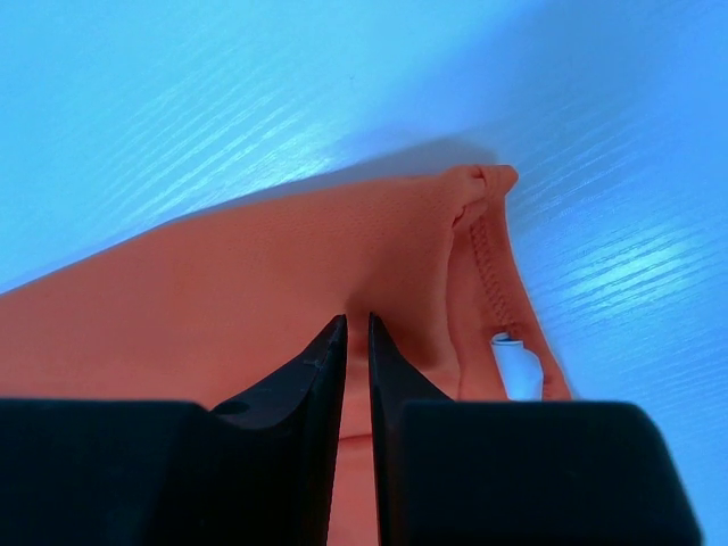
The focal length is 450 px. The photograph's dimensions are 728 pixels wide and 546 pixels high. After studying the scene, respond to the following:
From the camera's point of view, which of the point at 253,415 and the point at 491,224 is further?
the point at 491,224

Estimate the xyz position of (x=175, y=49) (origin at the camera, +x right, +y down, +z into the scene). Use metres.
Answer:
(-0.066, -0.073, 0.147)

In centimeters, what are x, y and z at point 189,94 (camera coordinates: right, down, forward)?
(-6.3, -6.0, 15.1)

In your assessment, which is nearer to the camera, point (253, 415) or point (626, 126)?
point (253, 415)

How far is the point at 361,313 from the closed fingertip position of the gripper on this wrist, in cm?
1.1

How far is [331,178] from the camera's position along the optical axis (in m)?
0.16

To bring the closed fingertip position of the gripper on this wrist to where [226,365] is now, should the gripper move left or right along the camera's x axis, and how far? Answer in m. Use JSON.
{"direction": "left", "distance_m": 0.053}

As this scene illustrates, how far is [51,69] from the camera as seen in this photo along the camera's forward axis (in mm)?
154

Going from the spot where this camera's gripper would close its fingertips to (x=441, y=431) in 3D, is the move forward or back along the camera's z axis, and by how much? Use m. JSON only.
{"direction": "back", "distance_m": 0.116}

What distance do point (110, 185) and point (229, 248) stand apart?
0.170 ft

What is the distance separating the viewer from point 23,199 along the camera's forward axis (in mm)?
171

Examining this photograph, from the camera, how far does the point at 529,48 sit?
0.447 feet

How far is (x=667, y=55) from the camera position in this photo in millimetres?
133

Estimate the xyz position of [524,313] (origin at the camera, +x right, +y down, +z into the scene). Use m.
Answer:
(0.054, 0.016, 0.160)

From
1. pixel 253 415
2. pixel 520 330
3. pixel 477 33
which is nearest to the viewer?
pixel 253 415

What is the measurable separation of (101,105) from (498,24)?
0.14 meters

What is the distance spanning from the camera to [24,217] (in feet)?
0.57

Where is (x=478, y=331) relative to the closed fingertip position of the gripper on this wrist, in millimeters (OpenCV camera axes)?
(44, 4, 14)

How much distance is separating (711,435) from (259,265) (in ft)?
0.61

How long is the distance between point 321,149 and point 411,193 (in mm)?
36

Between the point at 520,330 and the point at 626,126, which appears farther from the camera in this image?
the point at 520,330

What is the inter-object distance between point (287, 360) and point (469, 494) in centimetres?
14.8

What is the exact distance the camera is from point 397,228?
0.15 metres

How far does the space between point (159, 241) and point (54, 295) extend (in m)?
0.06

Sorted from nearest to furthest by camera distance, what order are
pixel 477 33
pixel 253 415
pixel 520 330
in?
pixel 253 415 → pixel 477 33 → pixel 520 330

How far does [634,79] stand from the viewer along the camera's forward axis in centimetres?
13.6

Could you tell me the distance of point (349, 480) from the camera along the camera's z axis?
0.614 ft
